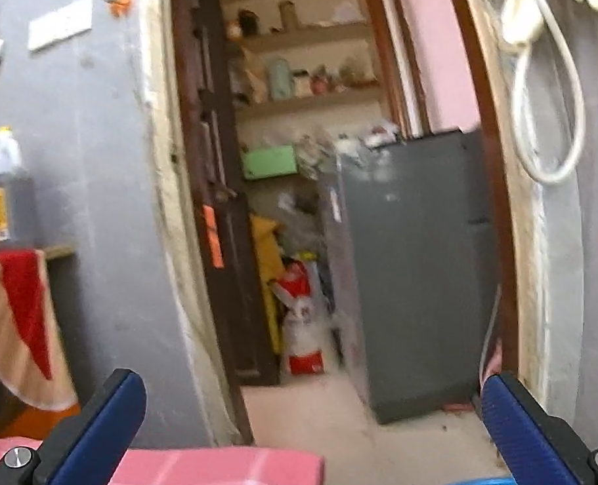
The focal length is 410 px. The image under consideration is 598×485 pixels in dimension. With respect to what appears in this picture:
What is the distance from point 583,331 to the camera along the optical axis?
0.686 metres

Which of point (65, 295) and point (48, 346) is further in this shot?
point (65, 295)

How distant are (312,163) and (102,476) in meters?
1.736

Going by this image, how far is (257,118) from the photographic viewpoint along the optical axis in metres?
1.903

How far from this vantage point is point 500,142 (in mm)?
723

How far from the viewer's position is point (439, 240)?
1054 millimetres

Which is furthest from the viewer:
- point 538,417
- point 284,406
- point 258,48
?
point 258,48

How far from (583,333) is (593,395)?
0.455 feet

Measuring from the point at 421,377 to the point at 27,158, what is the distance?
1.155 m

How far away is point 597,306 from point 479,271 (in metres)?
0.440

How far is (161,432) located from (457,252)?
875 mm

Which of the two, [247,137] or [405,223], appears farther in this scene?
[247,137]

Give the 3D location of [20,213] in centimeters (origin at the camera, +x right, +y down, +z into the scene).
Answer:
(-46.7, -5.2, 55.9)

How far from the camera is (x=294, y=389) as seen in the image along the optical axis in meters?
1.468

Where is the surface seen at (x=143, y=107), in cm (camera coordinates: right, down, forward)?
(-29.1, -25.4, 68.6)

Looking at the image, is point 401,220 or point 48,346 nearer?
point 48,346

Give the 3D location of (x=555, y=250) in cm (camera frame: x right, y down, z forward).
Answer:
(50.7, 1.3, 68.5)

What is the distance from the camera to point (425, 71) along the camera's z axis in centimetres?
153.8

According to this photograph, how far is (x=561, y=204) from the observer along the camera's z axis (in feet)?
2.203

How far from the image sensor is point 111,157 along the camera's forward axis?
69.3 centimetres

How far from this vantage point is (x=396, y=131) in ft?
5.841

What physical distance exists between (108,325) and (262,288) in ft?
2.935

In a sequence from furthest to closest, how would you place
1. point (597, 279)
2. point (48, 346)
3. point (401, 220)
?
point (401, 220)
point (597, 279)
point (48, 346)
